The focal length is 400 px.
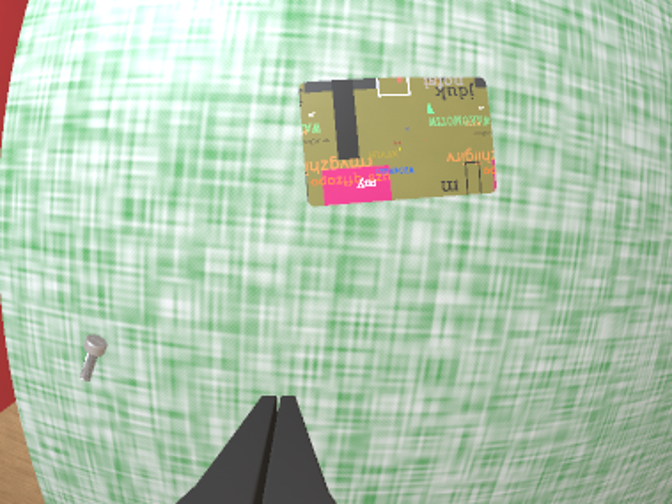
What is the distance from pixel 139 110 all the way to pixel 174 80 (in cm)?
2.1

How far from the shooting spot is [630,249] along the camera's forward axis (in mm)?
183

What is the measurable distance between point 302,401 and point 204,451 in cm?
6.2

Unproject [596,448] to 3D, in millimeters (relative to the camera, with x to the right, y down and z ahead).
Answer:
(169, 130, 203)

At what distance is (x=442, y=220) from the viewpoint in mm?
174

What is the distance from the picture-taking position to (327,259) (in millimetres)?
174

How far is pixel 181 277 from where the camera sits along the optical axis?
0.562 ft

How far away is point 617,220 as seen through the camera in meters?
0.18

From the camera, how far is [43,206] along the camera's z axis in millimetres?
162

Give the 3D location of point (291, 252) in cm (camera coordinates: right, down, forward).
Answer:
(-1.9, 0.0, 17.3)

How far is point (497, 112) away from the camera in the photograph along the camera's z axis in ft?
0.55

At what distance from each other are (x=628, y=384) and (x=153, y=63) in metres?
0.32

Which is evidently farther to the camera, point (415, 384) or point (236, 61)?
point (415, 384)

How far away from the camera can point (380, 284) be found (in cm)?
17.7

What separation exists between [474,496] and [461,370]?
0.298 feet
